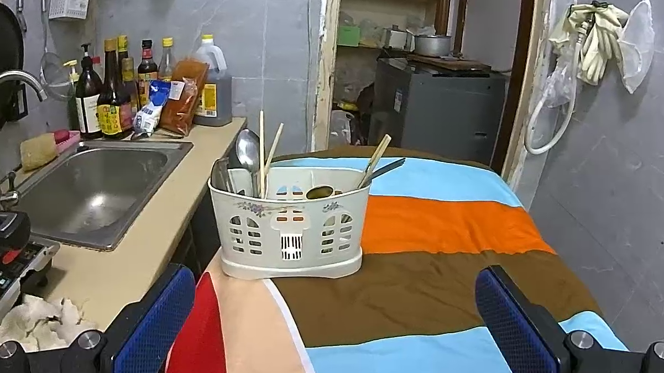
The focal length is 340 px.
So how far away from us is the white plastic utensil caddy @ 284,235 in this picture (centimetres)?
The white plastic utensil caddy @ 284,235 sits about 37.9cm away.
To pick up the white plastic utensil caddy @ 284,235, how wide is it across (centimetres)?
Close to 17.5cm.
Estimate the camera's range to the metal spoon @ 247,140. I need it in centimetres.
About 42.3cm.
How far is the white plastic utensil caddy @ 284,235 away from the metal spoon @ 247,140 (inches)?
The distance is about 5.2in.
